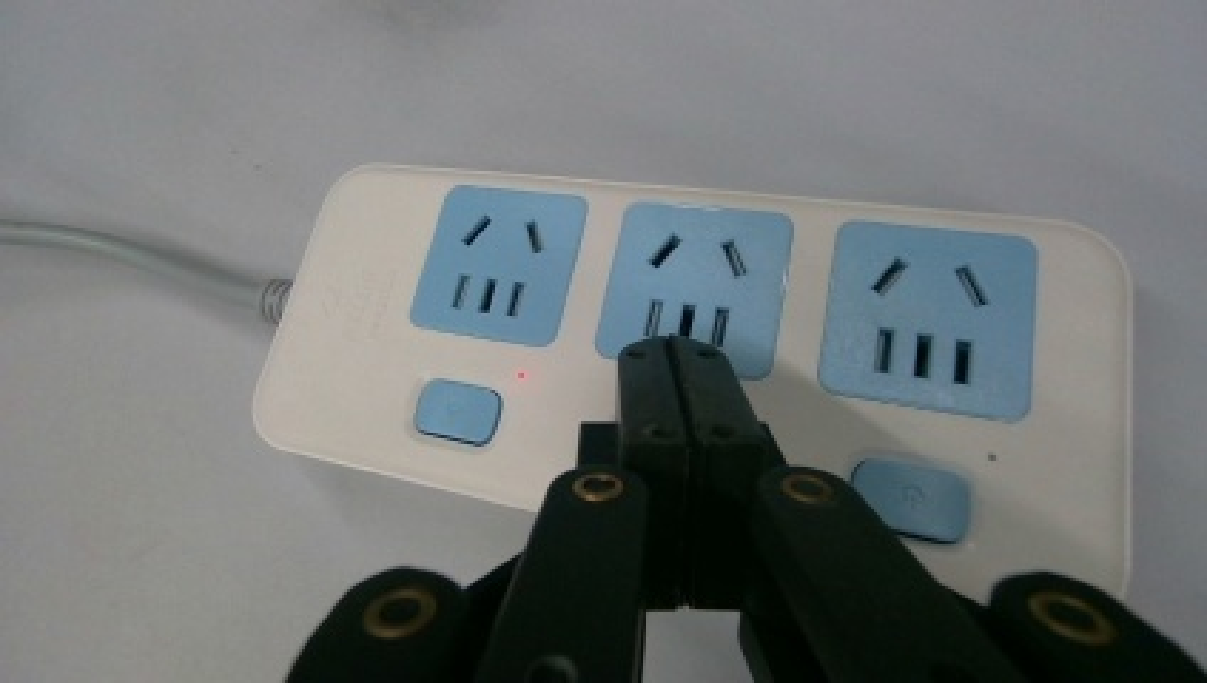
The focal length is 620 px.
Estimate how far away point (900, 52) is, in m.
0.156
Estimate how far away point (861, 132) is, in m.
0.152
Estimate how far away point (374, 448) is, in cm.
12.6
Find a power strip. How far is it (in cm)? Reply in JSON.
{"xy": [920, 328], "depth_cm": 10.8}
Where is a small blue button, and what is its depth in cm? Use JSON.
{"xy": [459, 408], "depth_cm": 12.4}
